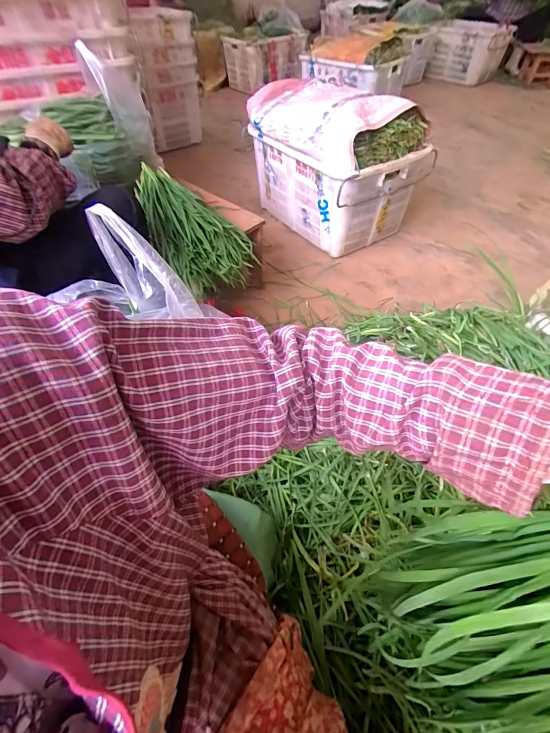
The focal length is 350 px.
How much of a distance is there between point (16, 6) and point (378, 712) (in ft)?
6.780

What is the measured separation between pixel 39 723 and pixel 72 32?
6.235 ft

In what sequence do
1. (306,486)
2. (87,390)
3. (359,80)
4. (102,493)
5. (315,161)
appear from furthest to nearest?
(359,80) → (315,161) → (306,486) → (102,493) → (87,390)

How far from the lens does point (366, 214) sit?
1.347m

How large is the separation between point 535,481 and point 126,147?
1.351m

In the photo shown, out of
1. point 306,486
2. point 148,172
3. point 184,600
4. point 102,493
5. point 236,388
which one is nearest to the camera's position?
point 102,493

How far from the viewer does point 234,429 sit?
0.928 ft

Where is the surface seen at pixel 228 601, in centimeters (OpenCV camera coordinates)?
(-5.2, 26.3, 39.0)

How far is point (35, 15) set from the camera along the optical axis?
120.7 centimetres

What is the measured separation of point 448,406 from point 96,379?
0.209m

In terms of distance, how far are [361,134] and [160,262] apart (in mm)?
857

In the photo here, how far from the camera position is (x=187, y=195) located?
3.608 feet

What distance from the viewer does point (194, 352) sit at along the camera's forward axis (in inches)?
9.92

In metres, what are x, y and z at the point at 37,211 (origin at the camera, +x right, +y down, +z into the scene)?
(-0.461, -0.300, 0.675)

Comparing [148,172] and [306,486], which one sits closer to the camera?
[306,486]

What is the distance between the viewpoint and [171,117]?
2154 millimetres

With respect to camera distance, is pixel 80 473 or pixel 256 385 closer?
pixel 80 473

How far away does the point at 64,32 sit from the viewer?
127.4 cm

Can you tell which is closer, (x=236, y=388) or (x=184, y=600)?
(x=236, y=388)

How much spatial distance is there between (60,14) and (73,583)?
1.899 meters

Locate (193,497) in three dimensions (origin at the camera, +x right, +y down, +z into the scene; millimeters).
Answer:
(-86, 139, 366)

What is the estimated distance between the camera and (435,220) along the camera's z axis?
1.676 m

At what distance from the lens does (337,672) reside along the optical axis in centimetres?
51.0
